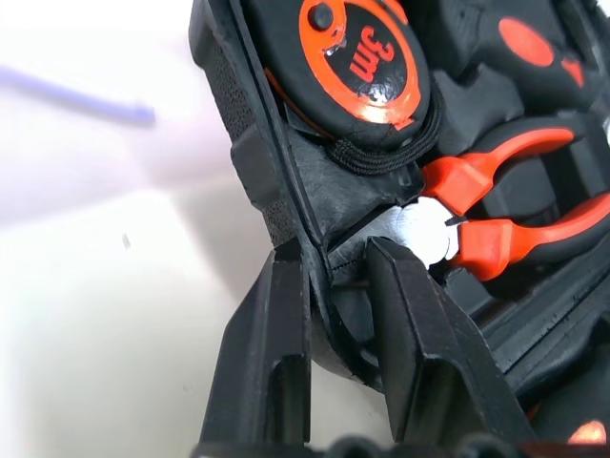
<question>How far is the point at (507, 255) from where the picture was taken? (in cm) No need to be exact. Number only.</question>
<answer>11</answer>
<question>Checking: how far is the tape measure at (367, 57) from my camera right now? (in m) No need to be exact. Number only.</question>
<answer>0.11</answer>
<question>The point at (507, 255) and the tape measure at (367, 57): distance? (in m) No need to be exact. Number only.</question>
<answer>0.07</answer>
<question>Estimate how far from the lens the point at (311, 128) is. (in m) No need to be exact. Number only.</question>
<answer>0.10</answer>
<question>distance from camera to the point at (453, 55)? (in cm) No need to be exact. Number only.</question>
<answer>13</answer>
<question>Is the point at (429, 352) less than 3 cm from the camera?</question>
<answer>no</answer>
